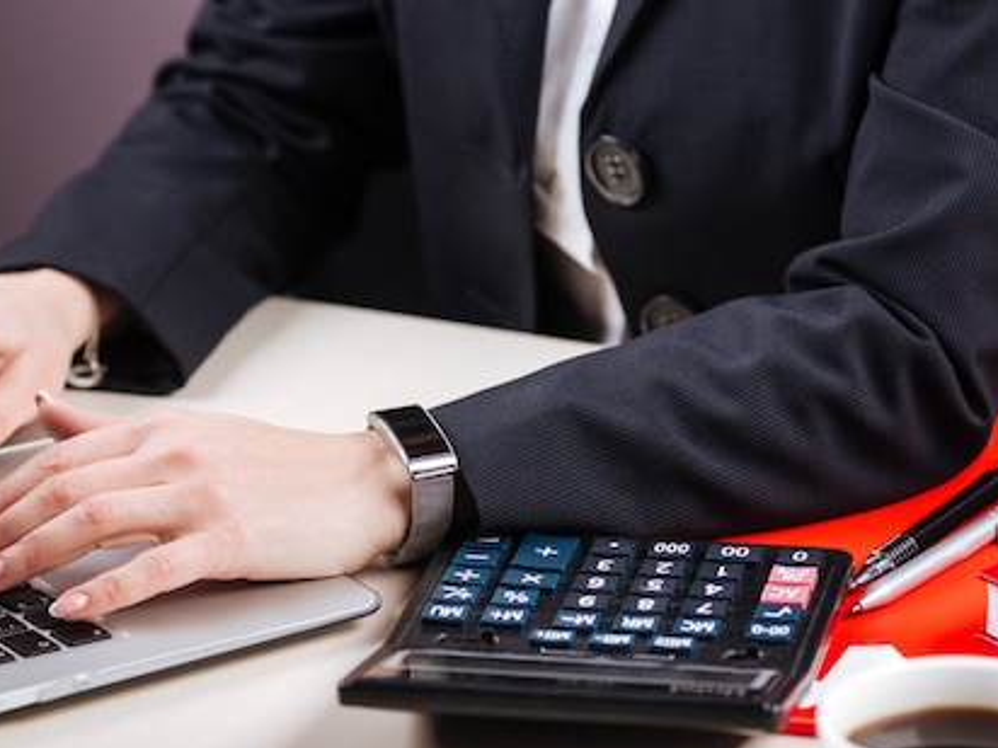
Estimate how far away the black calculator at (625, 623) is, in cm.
124.4
